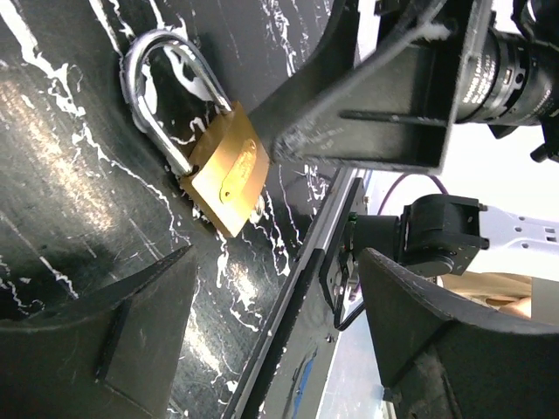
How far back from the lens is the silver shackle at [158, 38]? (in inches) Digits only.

6.1

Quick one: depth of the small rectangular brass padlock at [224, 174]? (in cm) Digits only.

19.2

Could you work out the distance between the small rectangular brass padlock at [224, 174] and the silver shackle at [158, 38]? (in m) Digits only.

0.073

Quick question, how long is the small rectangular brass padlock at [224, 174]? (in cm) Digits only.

11.1

